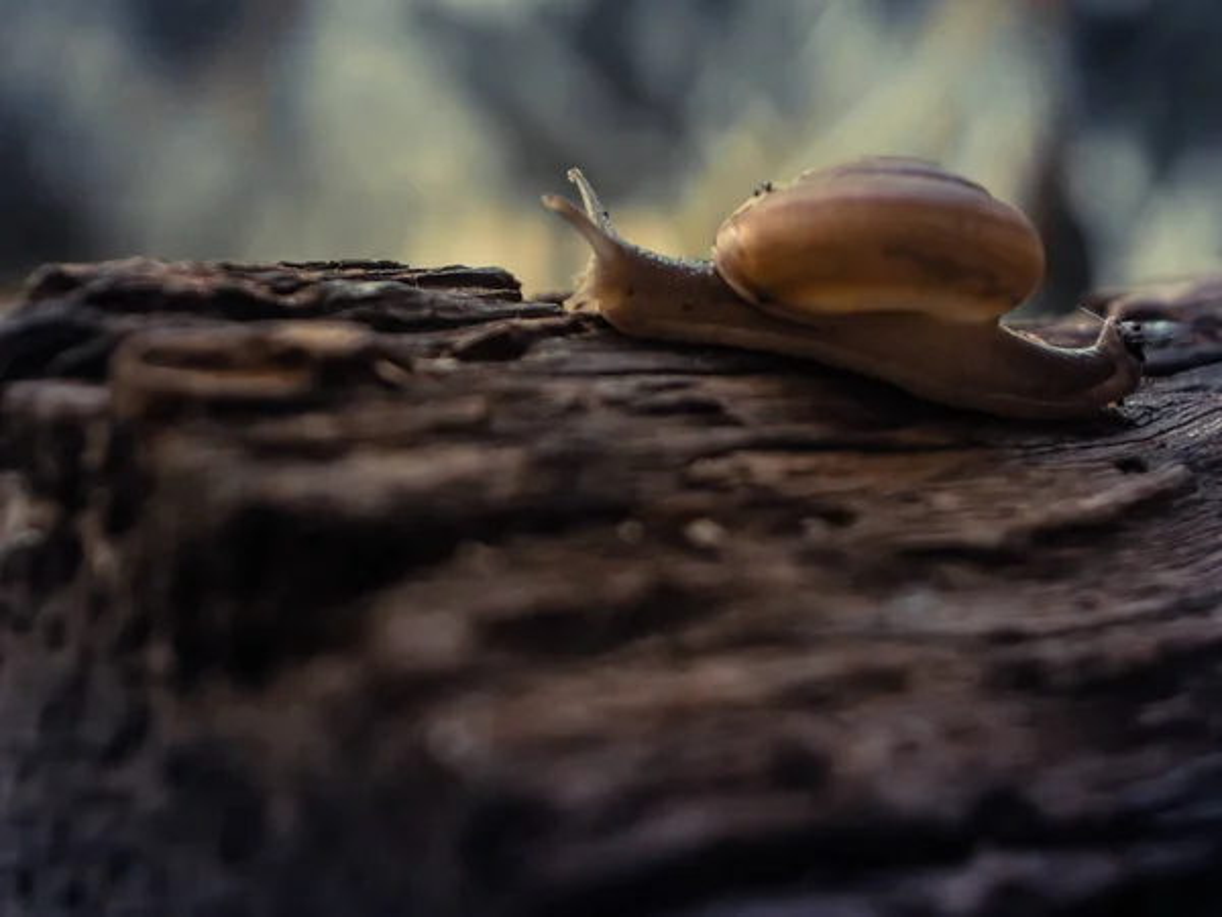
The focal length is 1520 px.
Q1. What distance separates the glossy brown shell at (x=880, y=243) from the camera? In centimeters, please. Roughly is fine.
A1. 11

Q2. Camera-to-spot at pixel (x=854, y=190) range? In centimeters, please. Roughly is fine.
A2. 11

Q3. Give me the range from the camera to the spot at pixel (x=1100, y=693). In centimeters, please. Roughly is fine.
A3. 10

Q4. Find the depth of the spot at pixel (x=1143, y=453). In centimeters, please. Roughly is fine.
A4. 12

